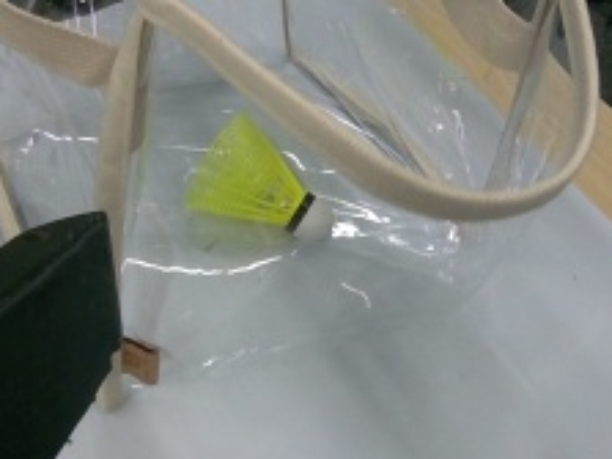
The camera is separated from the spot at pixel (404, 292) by 33.9 centimeters.
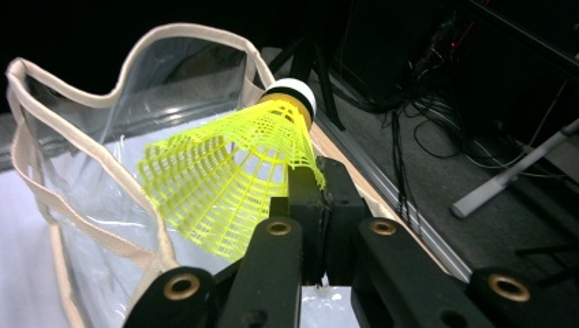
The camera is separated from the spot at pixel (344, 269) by 8.1 centimeters.
